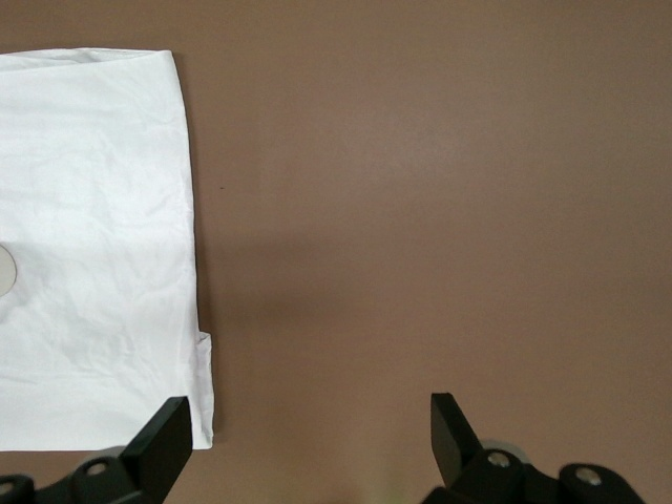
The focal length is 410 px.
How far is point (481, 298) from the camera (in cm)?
61.6
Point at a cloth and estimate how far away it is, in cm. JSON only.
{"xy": [95, 210], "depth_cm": 59.1}
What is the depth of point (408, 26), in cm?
55.6
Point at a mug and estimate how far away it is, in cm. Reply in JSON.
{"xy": [5, 275], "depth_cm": 58.3}
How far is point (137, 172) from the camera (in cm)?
58.5
